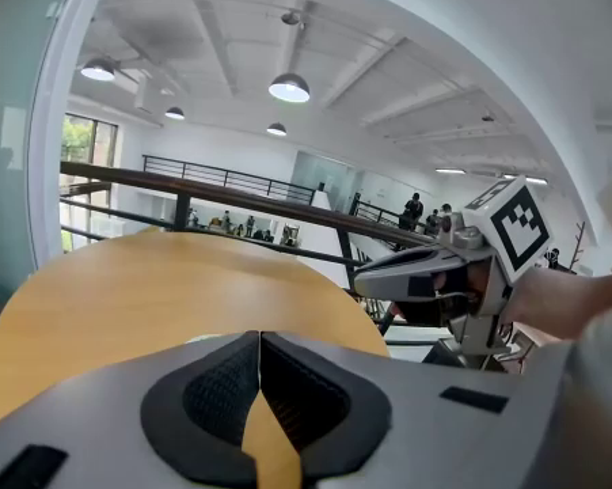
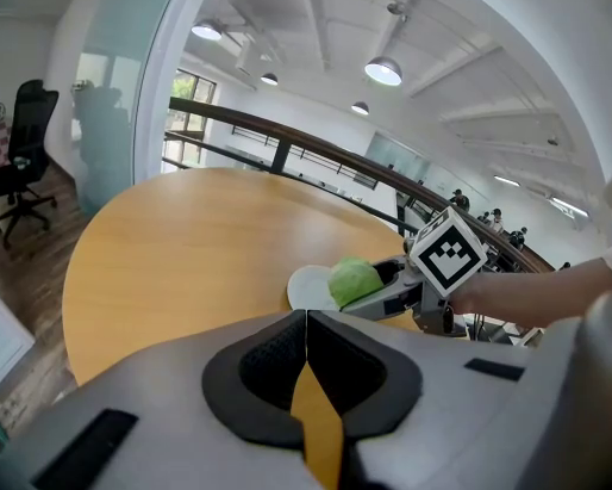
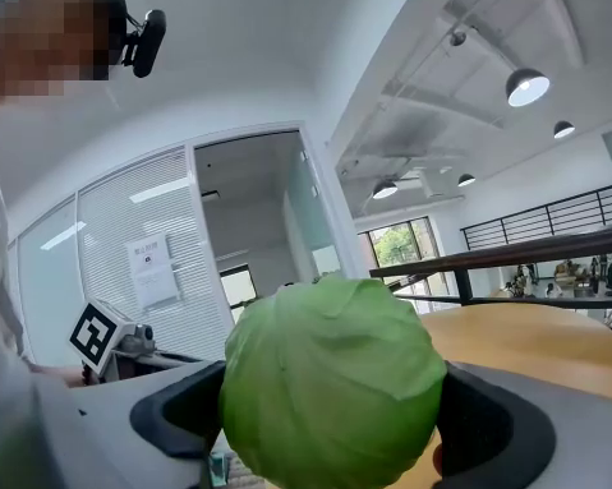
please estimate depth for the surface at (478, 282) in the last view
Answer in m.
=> 4.62 m.
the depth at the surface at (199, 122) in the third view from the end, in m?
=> 5.18 m.
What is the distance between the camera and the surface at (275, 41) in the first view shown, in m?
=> 2.93 m.
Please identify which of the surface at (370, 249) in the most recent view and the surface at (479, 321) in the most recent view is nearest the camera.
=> The surface at (479, 321) in the most recent view.
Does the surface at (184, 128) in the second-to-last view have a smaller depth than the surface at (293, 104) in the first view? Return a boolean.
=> True
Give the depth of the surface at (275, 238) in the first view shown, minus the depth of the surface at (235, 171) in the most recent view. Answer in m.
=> 2.54 m.
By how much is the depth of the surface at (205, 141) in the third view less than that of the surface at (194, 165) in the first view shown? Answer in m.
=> 4.14 m.
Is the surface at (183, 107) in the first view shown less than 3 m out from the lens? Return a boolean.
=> False
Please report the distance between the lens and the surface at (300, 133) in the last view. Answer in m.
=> 1.61 m.
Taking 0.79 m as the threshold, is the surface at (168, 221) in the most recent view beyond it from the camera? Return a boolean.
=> True
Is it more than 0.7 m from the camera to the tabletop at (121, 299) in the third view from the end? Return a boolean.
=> False
